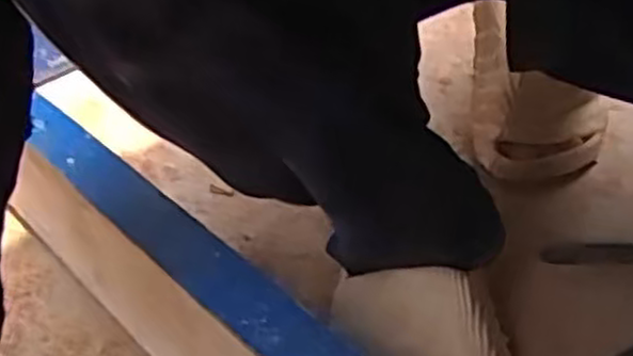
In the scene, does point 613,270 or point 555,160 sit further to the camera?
point 555,160

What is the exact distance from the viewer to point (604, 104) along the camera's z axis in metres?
0.759

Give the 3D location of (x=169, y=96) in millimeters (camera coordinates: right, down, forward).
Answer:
(-53, -30, 290)

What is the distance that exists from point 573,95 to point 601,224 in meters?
0.137

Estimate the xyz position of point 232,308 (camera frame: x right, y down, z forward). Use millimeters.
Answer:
(-46, 72, 436)

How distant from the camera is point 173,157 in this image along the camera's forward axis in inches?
32.86

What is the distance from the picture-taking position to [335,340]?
1.351 ft

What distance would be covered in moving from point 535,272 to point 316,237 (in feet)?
0.623

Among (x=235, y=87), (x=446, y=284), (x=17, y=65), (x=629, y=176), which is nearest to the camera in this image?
(x=235, y=87)

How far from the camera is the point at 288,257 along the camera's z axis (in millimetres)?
689

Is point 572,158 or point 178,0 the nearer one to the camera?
point 178,0

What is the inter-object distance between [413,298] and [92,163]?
242 mm

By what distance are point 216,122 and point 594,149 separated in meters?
0.537

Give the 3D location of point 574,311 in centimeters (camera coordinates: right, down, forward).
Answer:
(19.4, 10.1, 59.2)

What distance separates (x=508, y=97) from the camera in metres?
0.741

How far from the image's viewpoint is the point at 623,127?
77.6 cm

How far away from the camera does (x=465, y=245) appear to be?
0.505 metres

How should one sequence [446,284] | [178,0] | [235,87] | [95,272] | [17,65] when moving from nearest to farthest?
[178,0] → [235,87] → [17,65] → [446,284] → [95,272]

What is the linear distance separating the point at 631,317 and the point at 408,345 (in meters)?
0.189

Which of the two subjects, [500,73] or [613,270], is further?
[500,73]

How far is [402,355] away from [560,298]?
0.528ft

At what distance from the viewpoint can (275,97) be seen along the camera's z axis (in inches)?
11.64

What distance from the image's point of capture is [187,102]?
0.294 m
